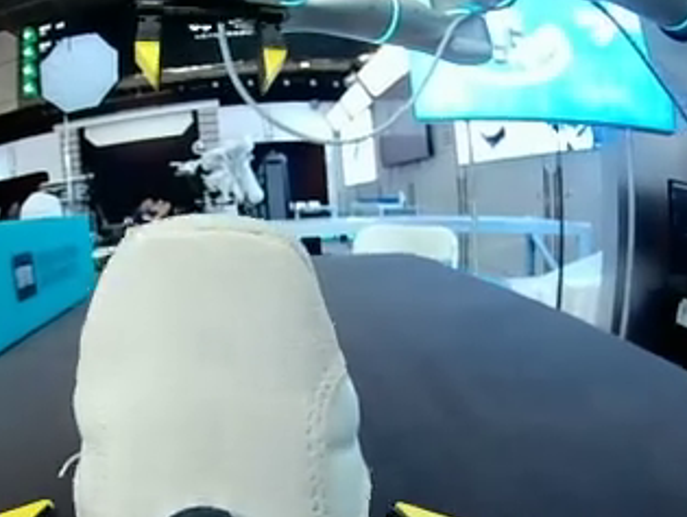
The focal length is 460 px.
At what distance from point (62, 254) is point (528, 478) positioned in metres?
0.62

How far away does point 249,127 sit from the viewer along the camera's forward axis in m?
6.59

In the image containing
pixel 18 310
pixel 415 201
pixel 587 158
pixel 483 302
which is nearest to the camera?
pixel 18 310

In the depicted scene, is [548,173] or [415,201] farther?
[415,201]

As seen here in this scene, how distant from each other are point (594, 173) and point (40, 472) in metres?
3.49

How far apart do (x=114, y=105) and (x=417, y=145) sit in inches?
175.60

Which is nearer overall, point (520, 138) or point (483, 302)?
point (483, 302)

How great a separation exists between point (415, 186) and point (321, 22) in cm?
526.5

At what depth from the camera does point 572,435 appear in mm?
235

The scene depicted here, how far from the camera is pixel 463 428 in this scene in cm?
25.0

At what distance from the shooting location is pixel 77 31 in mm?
5539

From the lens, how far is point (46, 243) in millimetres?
517

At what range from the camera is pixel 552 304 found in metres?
1.89

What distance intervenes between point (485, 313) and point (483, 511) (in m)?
0.37

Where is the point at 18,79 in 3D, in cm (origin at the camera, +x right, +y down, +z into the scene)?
(-470.7, -305.8, 547.9)

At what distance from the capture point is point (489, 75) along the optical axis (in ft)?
5.17

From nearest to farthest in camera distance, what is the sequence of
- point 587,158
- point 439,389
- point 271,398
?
point 271,398 < point 439,389 < point 587,158

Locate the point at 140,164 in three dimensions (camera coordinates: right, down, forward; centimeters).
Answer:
(-277.1, -140.7, 599.2)

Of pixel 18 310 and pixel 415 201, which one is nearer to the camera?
pixel 18 310

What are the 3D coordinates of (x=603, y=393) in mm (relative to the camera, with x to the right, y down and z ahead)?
(196, 86, 291)

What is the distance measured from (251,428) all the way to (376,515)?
129 millimetres

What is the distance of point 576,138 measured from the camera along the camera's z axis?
307.8cm

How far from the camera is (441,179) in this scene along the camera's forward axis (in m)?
5.24
